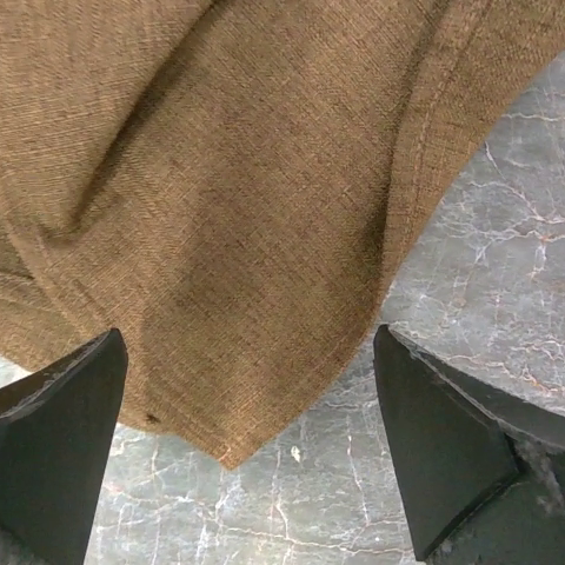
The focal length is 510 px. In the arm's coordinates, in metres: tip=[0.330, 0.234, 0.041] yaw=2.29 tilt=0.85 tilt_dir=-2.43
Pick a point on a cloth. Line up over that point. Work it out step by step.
Cloth: pixel (164, 167)
Spot straight below the gripper: (248, 330)
Gap right in the picture ≈ -0.028 m
Gap up in the picture ≈ 0.053 m
Picture right, in the arm's axes = (cos(yaw), sin(yaw)) = (cos(2.29), sin(2.29)) = (-0.659, 0.752)
Picture up, in the arm's axes = (-sin(yaw), cos(yaw)) = (-0.752, -0.659)
Move = gap right · picture right + gap up · picture up = -0.028 · (-0.659, 0.752) + 0.053 · (-0.752, -0.659) = (-0.021, -0.056) m
Target = tip + move = (0.330, 0.234) + (-0.021, -0.056) = (0.309, 0.178) m
Length of the move = √((-0.021)² + (-0.056)²) = 0.060 m
Lined up before moving (within 0.02 m)? 0.060 ≥ 0.02, so no
